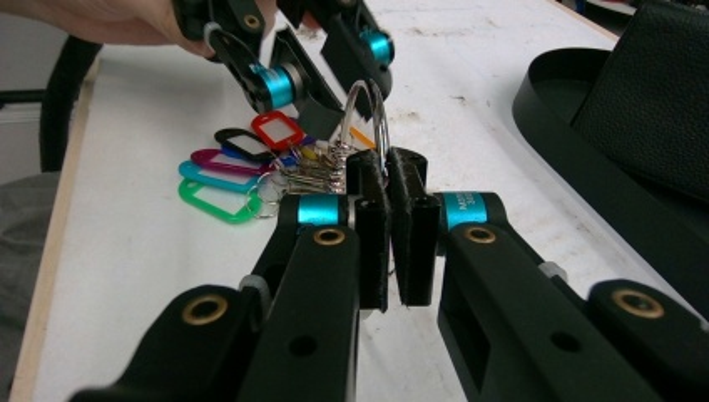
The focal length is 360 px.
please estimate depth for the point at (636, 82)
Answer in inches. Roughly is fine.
9 inches
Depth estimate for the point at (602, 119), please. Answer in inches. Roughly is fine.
9 inches
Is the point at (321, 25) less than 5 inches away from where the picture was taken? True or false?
False
